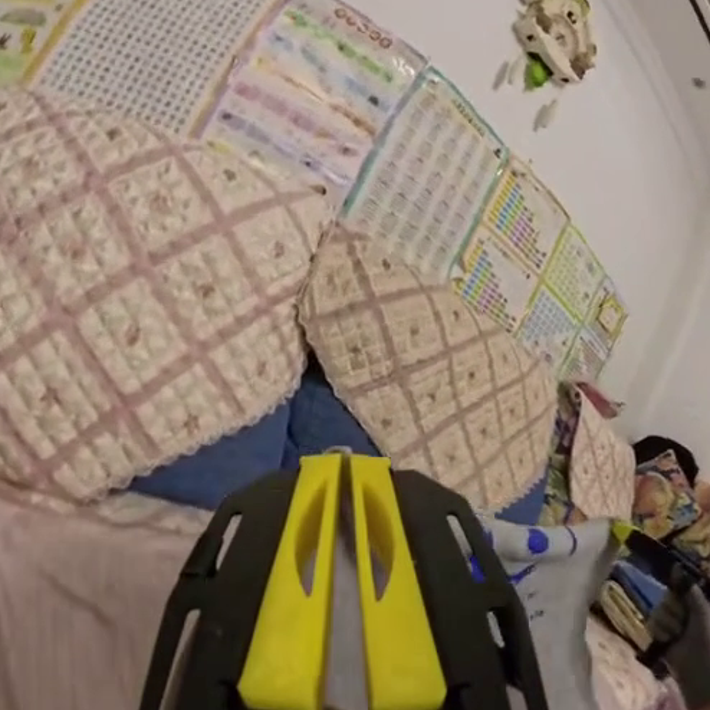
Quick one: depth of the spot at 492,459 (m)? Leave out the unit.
1.22

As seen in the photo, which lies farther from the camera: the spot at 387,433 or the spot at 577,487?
spot at 577,487

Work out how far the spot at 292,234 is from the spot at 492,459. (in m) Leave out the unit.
0.89

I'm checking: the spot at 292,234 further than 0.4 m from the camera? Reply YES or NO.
YES

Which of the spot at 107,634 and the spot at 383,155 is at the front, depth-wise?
spot at 107,634

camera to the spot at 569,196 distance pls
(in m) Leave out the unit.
1.87

